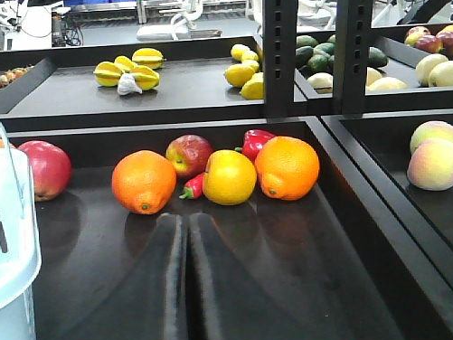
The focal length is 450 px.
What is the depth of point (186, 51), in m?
1.56
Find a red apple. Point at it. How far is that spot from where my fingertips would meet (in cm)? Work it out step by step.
Where the fingertips would meet: pixel (185, 247), depth: about 12.0 cm
Red apple: pixel (51, 163), depth: about 69.8 cm
Forward = object depth - fingertip depth = 69.8 - 12.0 = 57.8 cm
Right of the fingertips: about -20.8 cm
Down from the fingertips: about 1.2 cm
Total distance = sqrt(forward^2 + right^2 + down^2) = sqrt(57.8^2 + (-20.8)^2 + 1.2^2) = 61.4 cm
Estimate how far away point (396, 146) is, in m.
0.79
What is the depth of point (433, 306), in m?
0.38
